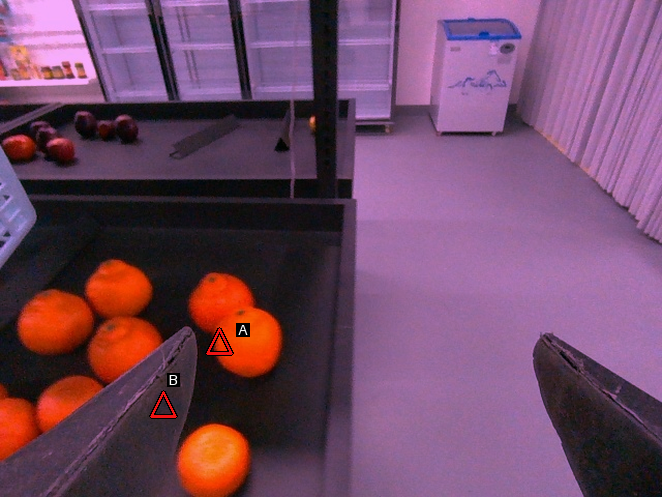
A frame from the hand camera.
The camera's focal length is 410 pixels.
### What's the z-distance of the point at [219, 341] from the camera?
about 55 centimetres

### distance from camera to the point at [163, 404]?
about 8 centimetres

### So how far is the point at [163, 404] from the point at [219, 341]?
about 49 centimetres

